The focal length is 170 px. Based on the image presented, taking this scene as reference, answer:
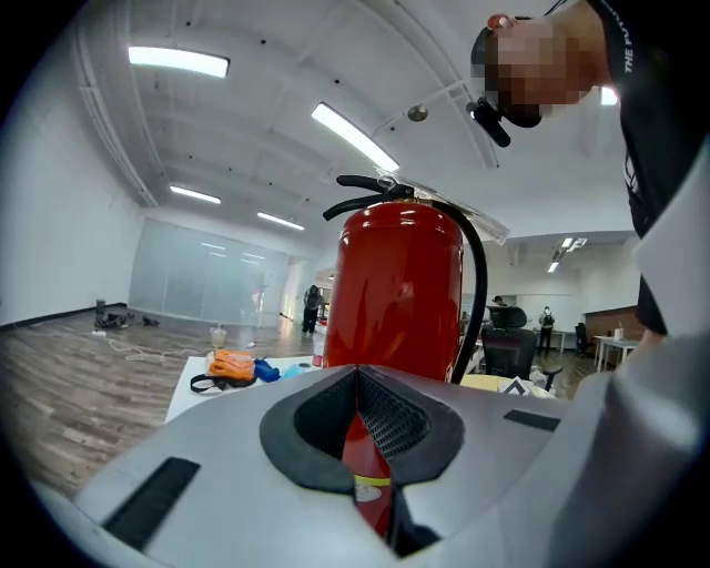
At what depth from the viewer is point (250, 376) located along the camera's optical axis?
0.479m

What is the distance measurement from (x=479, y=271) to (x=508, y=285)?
632.4cm

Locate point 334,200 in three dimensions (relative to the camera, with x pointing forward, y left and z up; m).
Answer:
(4.279, 0.595, 2.286)

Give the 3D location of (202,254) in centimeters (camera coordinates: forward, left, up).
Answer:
(364.3, 424.7, 81.0)

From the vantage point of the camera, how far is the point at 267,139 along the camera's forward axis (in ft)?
7.851

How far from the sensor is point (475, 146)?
5.790 feet

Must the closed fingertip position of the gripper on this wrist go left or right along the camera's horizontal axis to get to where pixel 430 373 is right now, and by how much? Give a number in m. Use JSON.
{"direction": "right", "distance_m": 0.059}

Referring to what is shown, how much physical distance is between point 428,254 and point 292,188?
486.1 cm

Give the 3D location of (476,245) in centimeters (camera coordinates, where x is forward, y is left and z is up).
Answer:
(16.1, -13.3, 4.2)

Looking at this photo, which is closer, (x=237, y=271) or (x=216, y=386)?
(x=216, y=386)

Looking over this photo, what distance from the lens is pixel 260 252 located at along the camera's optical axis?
191.43 inches

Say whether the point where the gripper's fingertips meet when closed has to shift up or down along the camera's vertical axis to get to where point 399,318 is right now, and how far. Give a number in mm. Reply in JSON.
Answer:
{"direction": "up", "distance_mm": 26}

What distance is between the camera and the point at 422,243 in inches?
5.09

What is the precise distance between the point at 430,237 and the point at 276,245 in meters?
5.838

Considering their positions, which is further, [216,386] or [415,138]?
[415,138]

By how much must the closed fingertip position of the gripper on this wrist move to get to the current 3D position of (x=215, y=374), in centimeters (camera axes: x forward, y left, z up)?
(29.9, 46.2, -24.0)

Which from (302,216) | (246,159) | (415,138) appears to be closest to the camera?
(415,138)

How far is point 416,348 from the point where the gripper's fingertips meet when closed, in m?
0.044

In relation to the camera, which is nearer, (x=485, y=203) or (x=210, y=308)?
(x=485, y=203)

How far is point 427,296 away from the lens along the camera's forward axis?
127mm

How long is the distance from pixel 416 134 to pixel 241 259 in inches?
208.20

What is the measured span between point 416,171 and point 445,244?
3.695m

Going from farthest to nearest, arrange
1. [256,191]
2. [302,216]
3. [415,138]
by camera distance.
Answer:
[302,216]
[256,191]
[415,138]

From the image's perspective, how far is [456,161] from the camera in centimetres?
236.4

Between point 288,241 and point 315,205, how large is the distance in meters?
1.614

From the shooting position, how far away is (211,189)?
349.4 centimetres

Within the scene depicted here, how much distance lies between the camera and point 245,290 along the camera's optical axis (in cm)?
457.4
